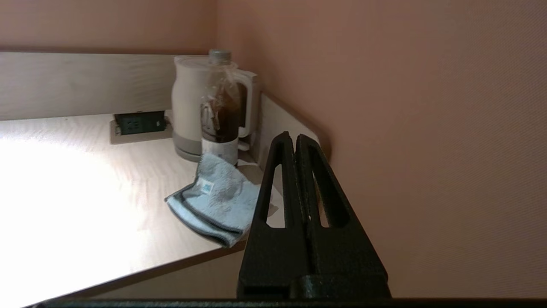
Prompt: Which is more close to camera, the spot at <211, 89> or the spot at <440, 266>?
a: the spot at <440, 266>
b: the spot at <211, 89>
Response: a: the spot at <440, 266>

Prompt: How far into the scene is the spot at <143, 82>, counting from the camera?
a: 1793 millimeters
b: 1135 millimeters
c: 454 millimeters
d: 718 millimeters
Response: d: 718 millimeters

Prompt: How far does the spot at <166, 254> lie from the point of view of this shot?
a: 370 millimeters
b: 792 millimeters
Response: a: 370 millimeters

